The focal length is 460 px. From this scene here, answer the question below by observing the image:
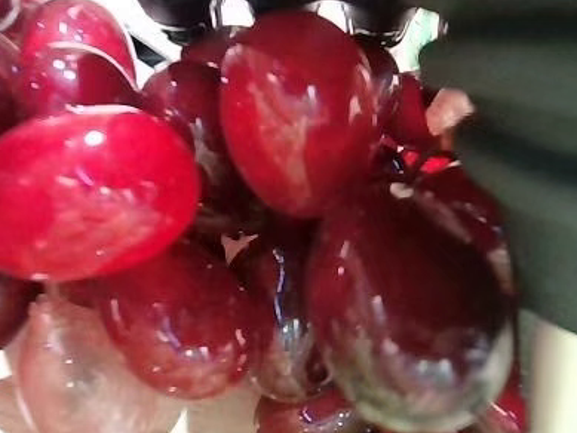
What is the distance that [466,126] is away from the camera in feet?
0.202

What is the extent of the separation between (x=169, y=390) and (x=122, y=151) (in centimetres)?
4.1

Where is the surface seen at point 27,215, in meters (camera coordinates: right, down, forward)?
(-0.036, 0.000, 0.068)

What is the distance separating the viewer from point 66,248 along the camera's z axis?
7.1 cm

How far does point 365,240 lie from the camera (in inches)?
2.86

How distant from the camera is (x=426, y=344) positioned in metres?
0.067

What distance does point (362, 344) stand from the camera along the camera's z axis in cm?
7.0

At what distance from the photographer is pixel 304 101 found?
7.4 centimetres

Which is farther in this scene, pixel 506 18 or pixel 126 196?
pixel 126 196

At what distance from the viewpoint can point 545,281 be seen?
0.058m

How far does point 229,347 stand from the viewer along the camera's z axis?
0.264 ft

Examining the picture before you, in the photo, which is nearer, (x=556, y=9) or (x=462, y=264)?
(x=556, y=9)

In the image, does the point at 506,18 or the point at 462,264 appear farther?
the point at 462,264

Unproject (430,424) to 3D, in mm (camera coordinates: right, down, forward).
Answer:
(23, 34, 72)

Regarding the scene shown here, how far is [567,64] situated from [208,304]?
0.203ft

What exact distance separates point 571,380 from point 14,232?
81 millimetres

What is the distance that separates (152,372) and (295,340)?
25mm

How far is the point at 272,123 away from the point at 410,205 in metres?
0.026

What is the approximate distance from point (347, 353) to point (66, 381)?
48mm

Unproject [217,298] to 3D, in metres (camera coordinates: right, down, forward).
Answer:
(-0.012, 0.014, 0.081)

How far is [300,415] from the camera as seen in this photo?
9.1 centimetres
